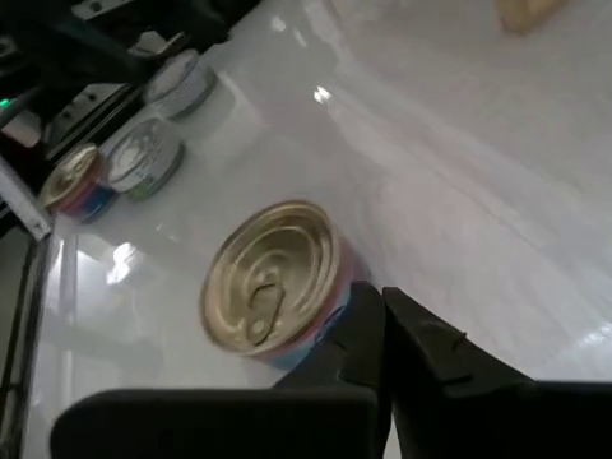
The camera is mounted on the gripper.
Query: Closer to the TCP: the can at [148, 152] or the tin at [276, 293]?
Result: The tin.
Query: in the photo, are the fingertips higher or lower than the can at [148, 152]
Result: Lower.
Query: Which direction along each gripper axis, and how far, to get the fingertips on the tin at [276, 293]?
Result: Left: 43 mm, down: 45 mm and forward: 84 mm.
